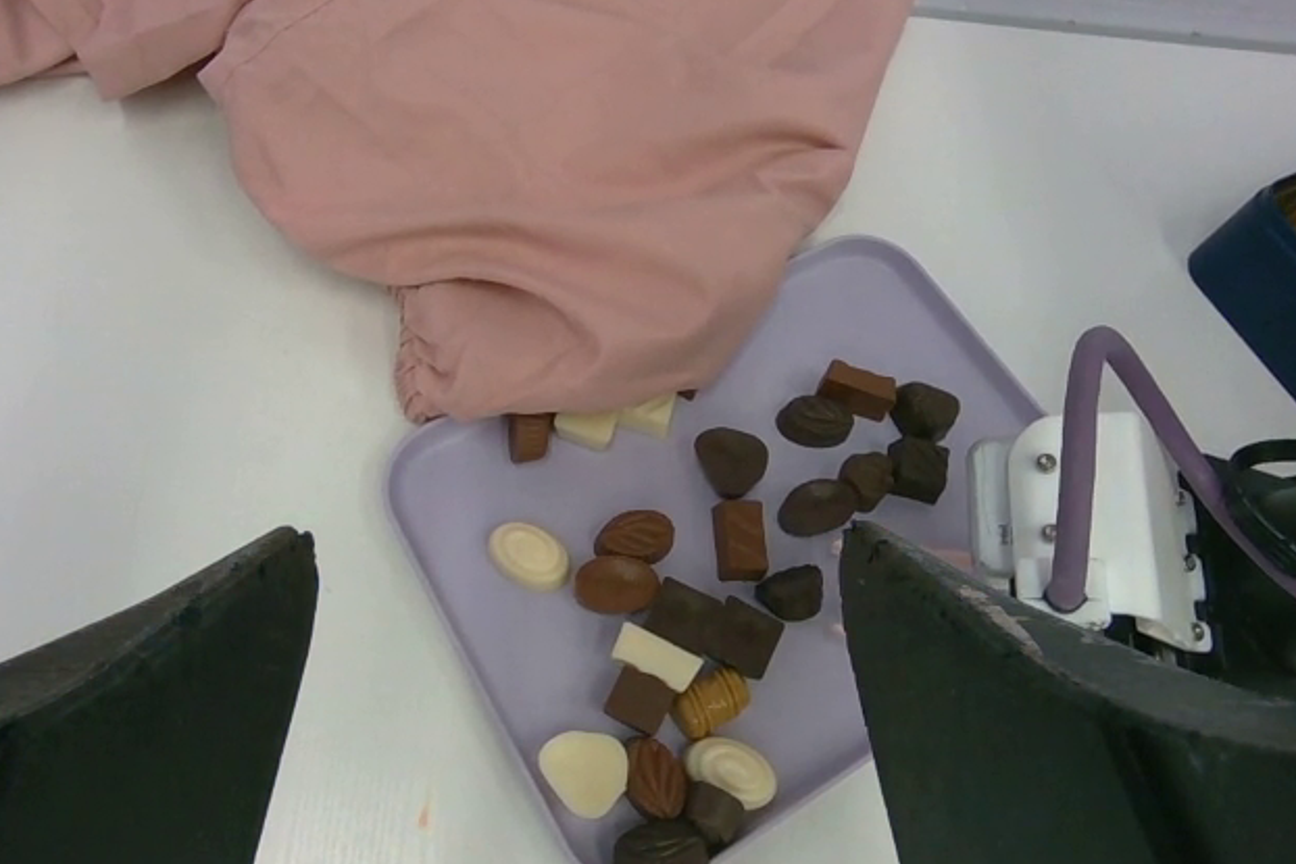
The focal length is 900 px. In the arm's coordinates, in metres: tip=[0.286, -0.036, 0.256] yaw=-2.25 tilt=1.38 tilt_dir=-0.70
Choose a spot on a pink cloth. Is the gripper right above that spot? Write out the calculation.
Pink cloth: at (544, 109)
Going straight down, the gripper lands at: (536, 755)
Gap right in the image ≈ -0.003 m
Gap up in the image ≈ 0.306 m
Image right, in the arm's axes = (cos(yaw), sin(yaw)) = (cos(-2.25), sin(-2.25)) = (-0.628, -0.778)
Image up, in the arm's axes = (-sin(yaw), cos(yaw)) = (0.778, -0.628)
Move = gap right * image right + gap up * image up = -0.003 * (-0.628, -0.778) + 0.306 * (0.778, -0.628) = (0.240, -0.190) m
New position = tip + move = (0.286, -0.036) + (0.240, -0.190) = (0.526, -0.226) m
Length of the move = sqrt(0.240^2 + (-0.190)^2) = 0.306 m
Lined up (within 0.02 m)? 0.306 >= 0.02, so no
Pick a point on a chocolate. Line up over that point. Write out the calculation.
Chocolate: at (730, 452)
Going straight down, the gripper lands at: (536, 755)
Gap right in the image ≈ 0.085 m
Gap up in the image ≈ 0.129 m
Image right, in the arm's axes = (cos(yaw), sin(yaw)) = (cos(-2.25), sin(-2.25)) = (-0.628, -0.778)
Image up, in the arm's axes = (-sin(yaw), cos(yaw)) = (0.778, -0.628)
Move = gap right * image right + gap up * image up = 0.085 * (-0.628, -0.778) + 0.129 * (0.778, -0.628) = (0.047, -0.147) m
New position = tip + move = (0.286, -0.036) + (0.047, -0.147) = (0.333, -0.183) m
Length of the move = sqrt(0.047^2 + (-0.147)^2) = 0.154 m
Lined up to begin with (within 0.02 m)? 0.154 >= 0.02, so no
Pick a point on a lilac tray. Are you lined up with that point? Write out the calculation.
Lilac tray: at (863, 311)
Going straight down, the gripper lands at: (536, 755)
Gap right in the image ≈ 0.170 m
Gap up in the image ≈ 0.226 m
Image right, in the arm's axes = (cos(yaw), sin(yaw)) = (cos(-2.25), sin(-2.25)) = (-0.628, -0.778)
Image up, in the arm's axes = (-sin(yaw), cos(yaw)) = (0.778, -0.628)
Move = gap right * image right + gap up * image up = 0.170 * (-0.628, -0.778) + 0.226 * (0.778, -0.628) = (0.069, -0.274) m
New position = tip + move = (0.286, -0.036) + (0.069, -0.274) = (0.355, -0.310) m
Length of the move = sqrt(0.069^2 + (-0.274)^2) = 0.283 m
Lined up (within 0.02 m)? 0.283 >= 0.02, so no
